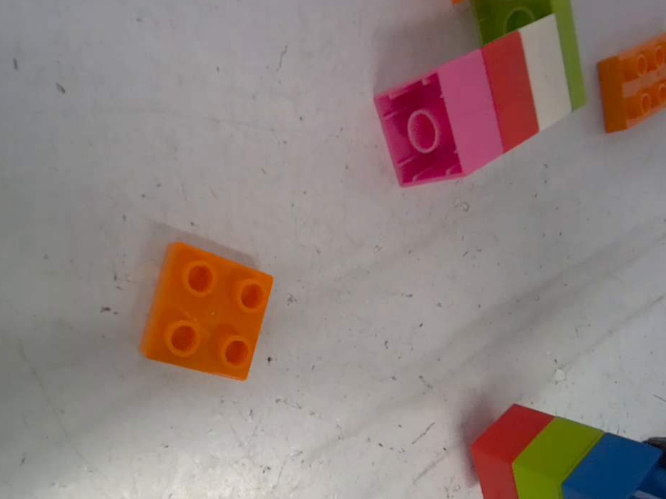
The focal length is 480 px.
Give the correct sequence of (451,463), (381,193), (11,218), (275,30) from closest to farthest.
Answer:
(11,218) < (275,30) < (381,193) < (451,463)

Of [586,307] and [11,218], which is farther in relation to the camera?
[586,307]

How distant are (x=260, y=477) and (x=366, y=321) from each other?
64 millimetres

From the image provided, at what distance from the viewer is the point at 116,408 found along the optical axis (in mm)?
128

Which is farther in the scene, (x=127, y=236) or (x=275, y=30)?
(x=275, y=30)

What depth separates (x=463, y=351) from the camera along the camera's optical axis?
0.676 ft

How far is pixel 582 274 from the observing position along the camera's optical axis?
0.251 meters

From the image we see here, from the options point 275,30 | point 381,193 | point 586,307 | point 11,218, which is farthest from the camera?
point 586,307

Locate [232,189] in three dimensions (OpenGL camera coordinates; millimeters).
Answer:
(-31, 17, -149)

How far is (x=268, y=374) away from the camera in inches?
6.13

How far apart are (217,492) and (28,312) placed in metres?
0.077

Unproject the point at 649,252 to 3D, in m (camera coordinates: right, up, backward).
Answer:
(0.172, -0.004, -0.285)

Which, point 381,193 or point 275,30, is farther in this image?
point 381,193

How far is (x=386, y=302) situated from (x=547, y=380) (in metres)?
0.108

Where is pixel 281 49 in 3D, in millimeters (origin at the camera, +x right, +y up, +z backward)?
(-17, 57, -159)

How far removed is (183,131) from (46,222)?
0.146 feet

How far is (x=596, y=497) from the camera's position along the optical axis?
159 millimetres

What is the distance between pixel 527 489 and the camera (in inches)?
7.13

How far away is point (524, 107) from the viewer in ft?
0.574

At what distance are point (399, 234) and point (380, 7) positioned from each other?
0.073 meters

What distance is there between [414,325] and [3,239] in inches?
5.54

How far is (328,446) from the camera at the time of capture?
169 mm

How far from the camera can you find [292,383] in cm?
16.1
